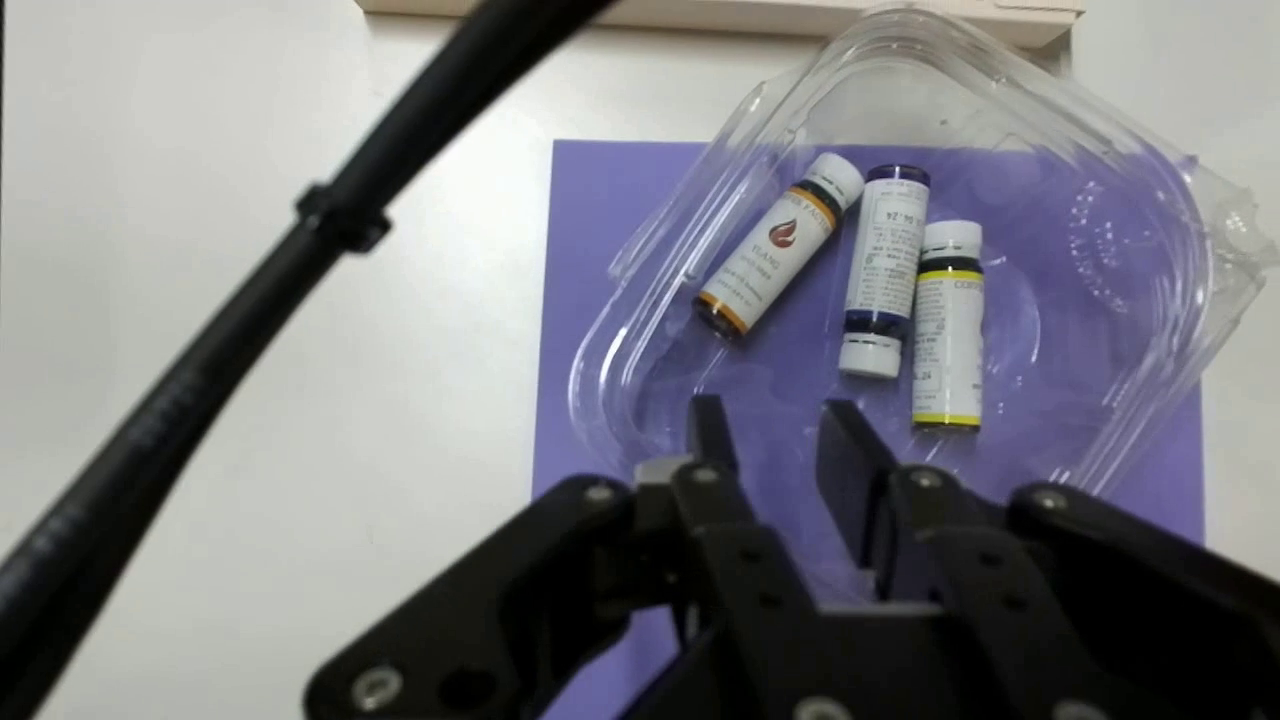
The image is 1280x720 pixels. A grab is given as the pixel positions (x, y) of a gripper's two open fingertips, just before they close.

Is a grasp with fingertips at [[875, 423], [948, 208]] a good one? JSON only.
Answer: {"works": true}

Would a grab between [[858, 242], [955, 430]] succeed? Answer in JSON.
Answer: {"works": false, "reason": "finger_hits_object"}

